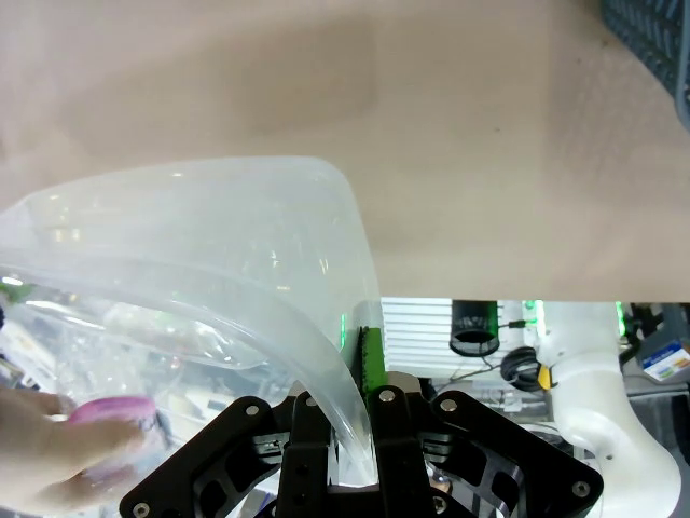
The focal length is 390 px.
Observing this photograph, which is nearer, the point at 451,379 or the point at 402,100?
the point at 402,100

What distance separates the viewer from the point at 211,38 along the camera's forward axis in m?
0.255

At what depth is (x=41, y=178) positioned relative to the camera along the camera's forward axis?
0.409 meters

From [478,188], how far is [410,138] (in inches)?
2.91

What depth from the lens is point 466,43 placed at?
229mm

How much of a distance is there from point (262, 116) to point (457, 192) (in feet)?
0.580

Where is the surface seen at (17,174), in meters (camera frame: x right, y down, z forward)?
(-0.470, -0.133, 0.411)

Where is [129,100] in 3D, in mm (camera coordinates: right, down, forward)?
(-201, -155, 307)

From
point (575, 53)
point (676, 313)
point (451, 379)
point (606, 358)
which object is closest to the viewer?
point (575, 53)

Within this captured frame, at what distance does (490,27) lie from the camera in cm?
21.6

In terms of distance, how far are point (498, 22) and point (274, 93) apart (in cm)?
17.6

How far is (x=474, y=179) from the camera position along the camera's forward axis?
312 mm

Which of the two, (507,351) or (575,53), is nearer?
(575,53)

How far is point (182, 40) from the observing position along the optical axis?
25.7 centimetres

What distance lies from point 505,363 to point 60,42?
886 mm

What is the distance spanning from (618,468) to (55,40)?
760mm

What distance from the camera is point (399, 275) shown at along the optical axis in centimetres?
42.1

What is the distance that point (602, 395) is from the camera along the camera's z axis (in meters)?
0.408

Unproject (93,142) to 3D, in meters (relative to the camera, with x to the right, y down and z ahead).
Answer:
(-0.273, -0.134, 0.350)

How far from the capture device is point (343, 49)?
0.249m

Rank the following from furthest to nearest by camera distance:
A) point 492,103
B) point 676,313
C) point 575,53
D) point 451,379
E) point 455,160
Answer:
1. point 676,313
2. point 451,379
3. point 455,160
4. point 492,103
5. point 575,53

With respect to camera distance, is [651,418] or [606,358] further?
[651,418]

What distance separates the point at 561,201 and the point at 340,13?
0.237 metres
